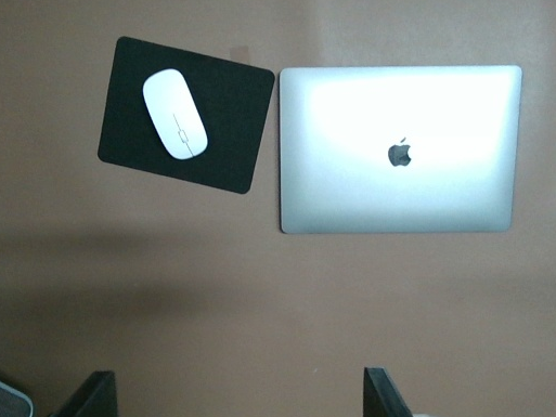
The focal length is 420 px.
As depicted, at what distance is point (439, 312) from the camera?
0.58 meters

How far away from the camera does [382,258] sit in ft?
1.86

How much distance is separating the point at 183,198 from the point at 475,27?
428mm

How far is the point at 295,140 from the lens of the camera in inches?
21.35

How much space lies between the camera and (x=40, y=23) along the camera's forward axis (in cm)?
52.7

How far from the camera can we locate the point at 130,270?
0.57 m

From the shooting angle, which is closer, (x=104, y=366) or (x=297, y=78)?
(x=297, y=78)

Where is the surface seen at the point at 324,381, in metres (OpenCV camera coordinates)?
(0.066, 0.246, 0.588)

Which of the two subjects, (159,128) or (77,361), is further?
(77,361)

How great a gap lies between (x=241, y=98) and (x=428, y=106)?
9.37 inches

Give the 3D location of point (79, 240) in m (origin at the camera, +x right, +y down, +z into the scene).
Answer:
(-0.270, 0.044, 0.563)

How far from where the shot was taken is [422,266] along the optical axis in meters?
0.57

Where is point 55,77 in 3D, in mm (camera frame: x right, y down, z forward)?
(-286, -169, 536)

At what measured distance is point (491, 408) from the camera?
59.4 cm

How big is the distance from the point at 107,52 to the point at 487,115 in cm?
48.9

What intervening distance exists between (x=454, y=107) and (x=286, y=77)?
21.6 centimetres

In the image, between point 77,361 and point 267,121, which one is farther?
point 77,361

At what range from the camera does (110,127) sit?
0.54 m

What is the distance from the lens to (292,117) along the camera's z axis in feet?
1.77

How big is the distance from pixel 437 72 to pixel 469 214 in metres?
0.19

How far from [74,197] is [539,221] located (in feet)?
2.04
